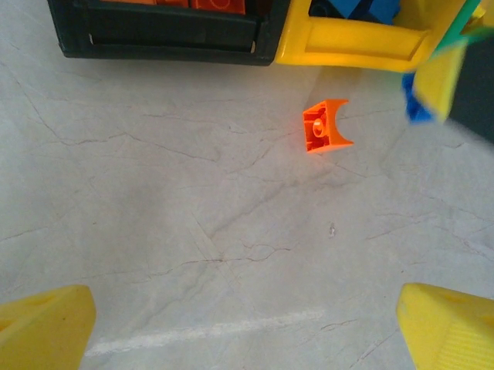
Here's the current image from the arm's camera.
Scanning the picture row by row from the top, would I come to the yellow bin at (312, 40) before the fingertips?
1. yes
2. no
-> 1.
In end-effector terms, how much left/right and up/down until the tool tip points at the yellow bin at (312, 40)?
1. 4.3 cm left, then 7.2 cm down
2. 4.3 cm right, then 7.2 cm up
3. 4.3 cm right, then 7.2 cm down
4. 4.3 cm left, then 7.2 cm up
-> 2.
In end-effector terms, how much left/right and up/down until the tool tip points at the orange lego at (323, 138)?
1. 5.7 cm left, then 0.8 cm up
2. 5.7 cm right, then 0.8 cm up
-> 2.
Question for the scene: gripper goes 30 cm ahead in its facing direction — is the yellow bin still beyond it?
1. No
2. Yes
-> 1.
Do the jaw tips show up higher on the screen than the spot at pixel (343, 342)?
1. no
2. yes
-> 2.
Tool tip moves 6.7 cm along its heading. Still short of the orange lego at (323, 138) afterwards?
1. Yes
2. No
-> 1.
